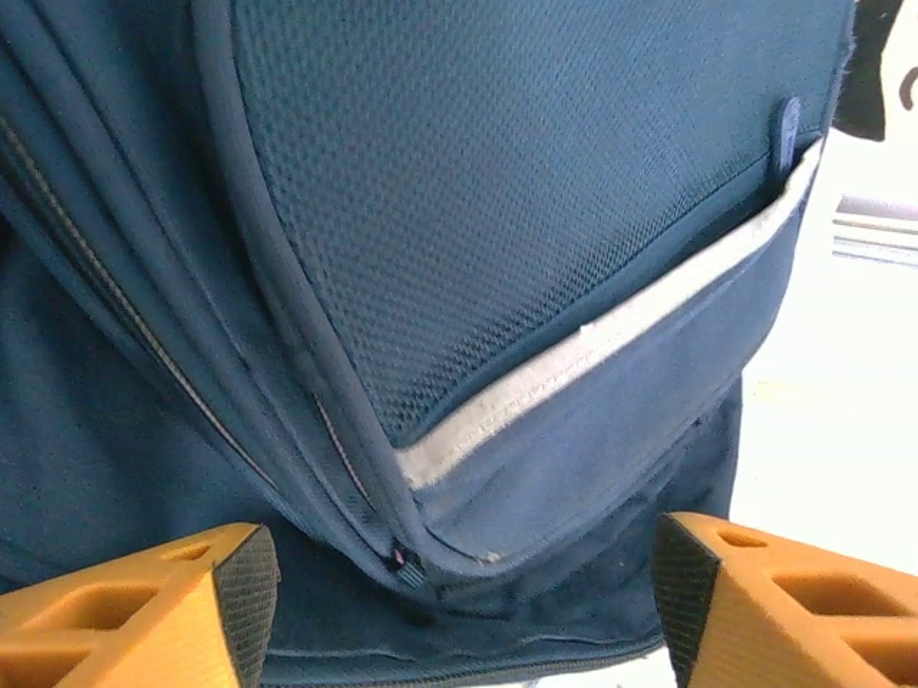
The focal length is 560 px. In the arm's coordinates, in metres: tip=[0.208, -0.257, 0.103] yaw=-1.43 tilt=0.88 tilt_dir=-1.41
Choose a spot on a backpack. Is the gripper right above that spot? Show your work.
Backpack: pixel (406, 285)
Where the gripper would land: (401, 512)
Offset right in the picture ≈ 0.008 m
Offset up in the picture ≈ 0.040 m
Picture right, in the arm's axes = (cos(yaw), sin(yaw)) = (cos(-1.43), sin(-1.43)) = (0.140, -0.990)
Picture up, in the arm's axes = (-sin(yaw), cos(yaw)) = (0.990, 0.140)
Move = offset right * picture right + offset up * picture up = 0.008 * (0.140, -0.990) + 0.040 * (0.990, 0.140) = (0.041, -0.002) m
Goal = tip + move = (0.208, -0.257) + (0.041, -0.002) = (0.249, -0.259) m
Length of the move = sqrt(0.041^2 + (-0.002)^2) = 0.041 m
Lined up (within 0.02 m)? 0.041 >= 0.02, so no
